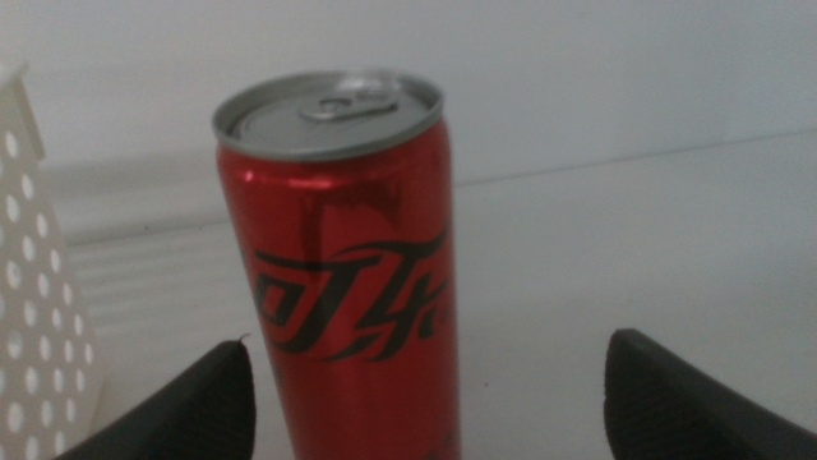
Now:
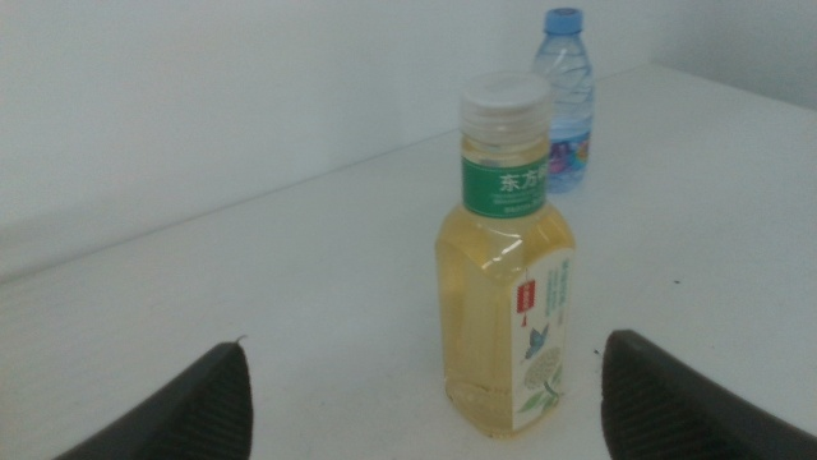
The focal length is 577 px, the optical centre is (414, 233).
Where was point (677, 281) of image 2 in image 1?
out of view
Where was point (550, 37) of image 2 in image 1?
out of view
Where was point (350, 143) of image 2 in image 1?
[650, 126]
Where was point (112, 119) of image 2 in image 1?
[353, 22]
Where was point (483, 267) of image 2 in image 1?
out of view
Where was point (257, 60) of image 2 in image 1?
out of view
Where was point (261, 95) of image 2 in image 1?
[558, 26]
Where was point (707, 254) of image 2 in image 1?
out of view
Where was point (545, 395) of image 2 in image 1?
out of view
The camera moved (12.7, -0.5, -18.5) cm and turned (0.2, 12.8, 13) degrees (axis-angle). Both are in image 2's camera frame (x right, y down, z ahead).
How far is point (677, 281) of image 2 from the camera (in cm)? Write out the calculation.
Same point in image 1: out of view, so can't triangulate
Estimated depth: about 44.1 cm
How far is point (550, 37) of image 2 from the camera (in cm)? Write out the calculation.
Same point in image 1: out of view, so can't triangulate
Estimated depth: about 49.2 cm
